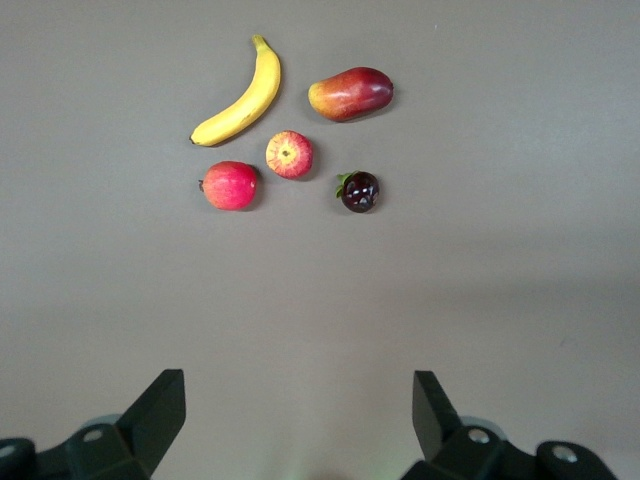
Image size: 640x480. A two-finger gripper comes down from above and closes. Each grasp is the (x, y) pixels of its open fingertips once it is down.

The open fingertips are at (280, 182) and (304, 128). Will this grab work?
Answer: Yes

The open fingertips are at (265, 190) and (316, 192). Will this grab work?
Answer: No

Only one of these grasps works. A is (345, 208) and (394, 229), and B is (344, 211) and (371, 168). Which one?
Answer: B

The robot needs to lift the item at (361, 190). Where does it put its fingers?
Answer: [[332, 182], [383, 198]]

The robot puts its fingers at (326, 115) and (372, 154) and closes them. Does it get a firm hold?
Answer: No

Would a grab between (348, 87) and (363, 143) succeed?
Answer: No

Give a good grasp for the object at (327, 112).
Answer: [[343, 67], [358, 123]]

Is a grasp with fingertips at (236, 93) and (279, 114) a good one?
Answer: Yes

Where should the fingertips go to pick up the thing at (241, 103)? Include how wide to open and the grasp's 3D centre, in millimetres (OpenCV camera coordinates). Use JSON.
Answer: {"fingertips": [[236, 97], [269, 119]], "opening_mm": 62, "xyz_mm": [-110, -213, 604]}

